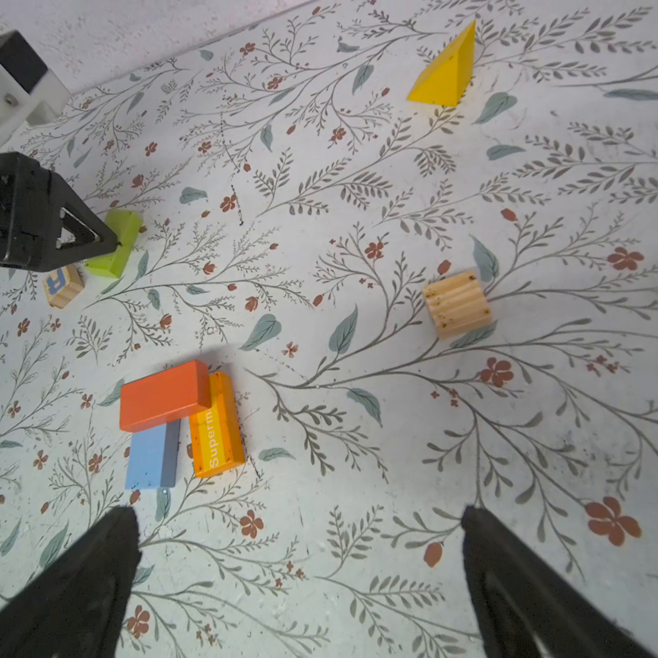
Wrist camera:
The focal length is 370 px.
[request] If grasping right here misses the lime-green block at pixel 123,220, was the gripper too far to the left or right in the camera view?
[a] left [b] right
[reply] [b]
[request] To look directly at the lime-green block at pixel 123,220, should a person facing the camera head-on turn right or left?
[a] right [b] left
[reply] [a]
[request] If grasping right here misses the blue block at pixel 156,444, should the retry be further to the right or left in the camera view?
[a] right [b] left
[reply] [b]
[request] In the camera's view, which way, left or right, should the blue block at pixel 156,444 be pushed to move it toward the gripper?
[a] left [b] right
[reply] [b]
